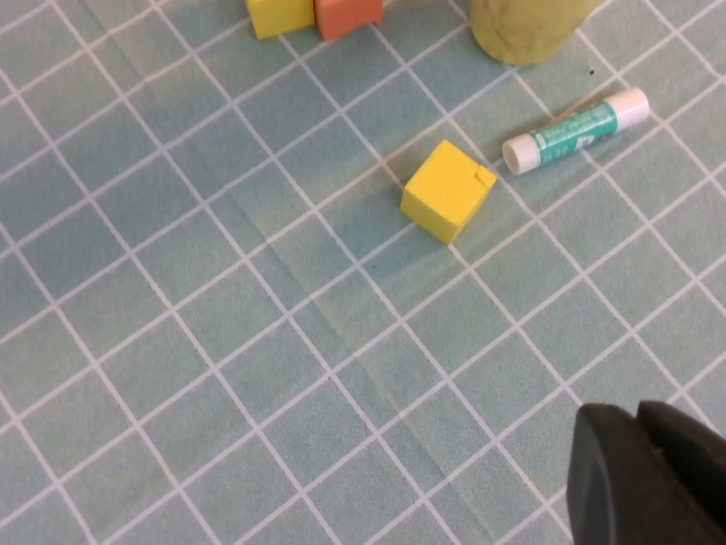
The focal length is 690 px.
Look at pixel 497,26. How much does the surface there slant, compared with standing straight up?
About 7 deg.
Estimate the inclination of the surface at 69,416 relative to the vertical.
About 90 deg.
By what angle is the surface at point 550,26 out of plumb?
About 8 deg.
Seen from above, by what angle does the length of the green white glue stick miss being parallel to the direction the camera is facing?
About 62 deg.
